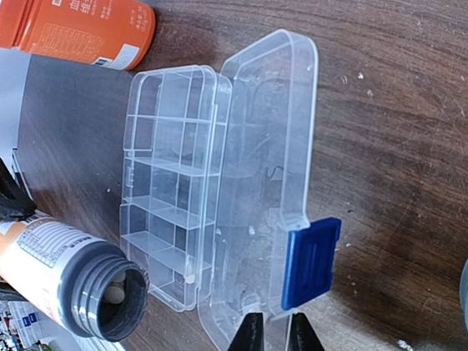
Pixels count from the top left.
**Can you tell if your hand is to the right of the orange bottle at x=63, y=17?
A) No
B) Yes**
B) Yes

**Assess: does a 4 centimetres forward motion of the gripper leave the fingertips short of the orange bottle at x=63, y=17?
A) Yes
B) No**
A) Yes

